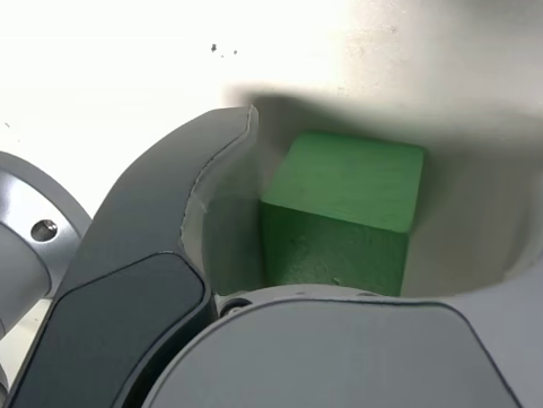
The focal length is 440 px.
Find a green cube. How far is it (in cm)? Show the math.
Location: (340, 199)
Edge pixels: (261, 204), (411, 223)
Span in pixels = √((411 - 261)² + (223 - 204)²) = 151 px
Real span ≈ 3.8 cm
Depth = focal length × real span / span in pixels = 440 × 3.8 / 151 = 11.1 cm
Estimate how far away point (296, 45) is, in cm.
13.3
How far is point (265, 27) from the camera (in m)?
0.133
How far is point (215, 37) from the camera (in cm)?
14.2
